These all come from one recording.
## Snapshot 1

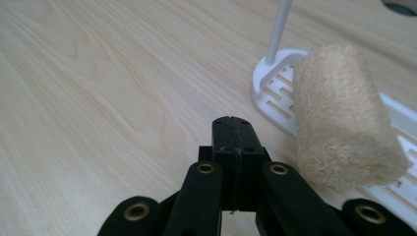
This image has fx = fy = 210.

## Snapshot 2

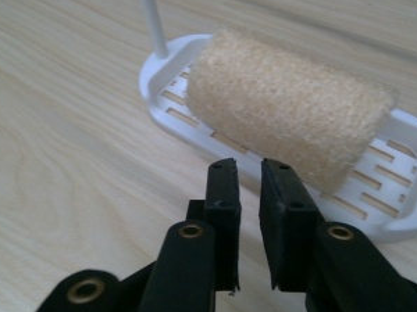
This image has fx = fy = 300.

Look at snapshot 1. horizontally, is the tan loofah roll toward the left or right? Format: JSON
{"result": "right"}
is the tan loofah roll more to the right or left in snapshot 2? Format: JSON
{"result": "right"}
